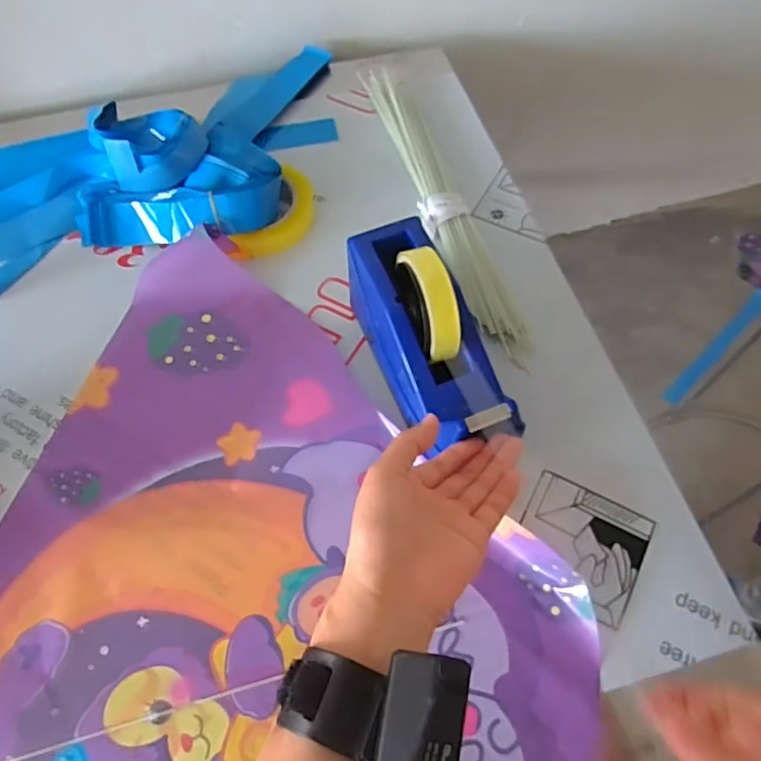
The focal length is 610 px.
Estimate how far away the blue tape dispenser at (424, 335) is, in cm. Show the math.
Opposite edges: (372, 229), (474, 437)
Actual span ~ 18.2 cm
Span in the image = sqrt((474 - 372)**2 + (437 - 229)**2) = 232 px
Distance = focal length * actual span / span in the image = 610 * 18.2 / 232 = 47.9 cm
